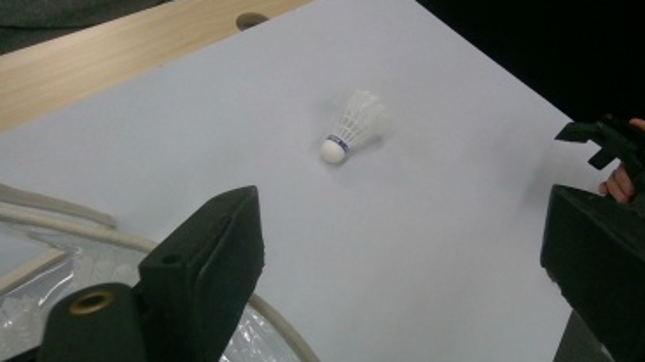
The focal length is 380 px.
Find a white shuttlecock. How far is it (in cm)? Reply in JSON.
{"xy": [364, 119], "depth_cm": 39.5}
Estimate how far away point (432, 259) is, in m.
0.39
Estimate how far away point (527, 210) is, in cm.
46.0
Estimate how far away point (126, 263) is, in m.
0.28
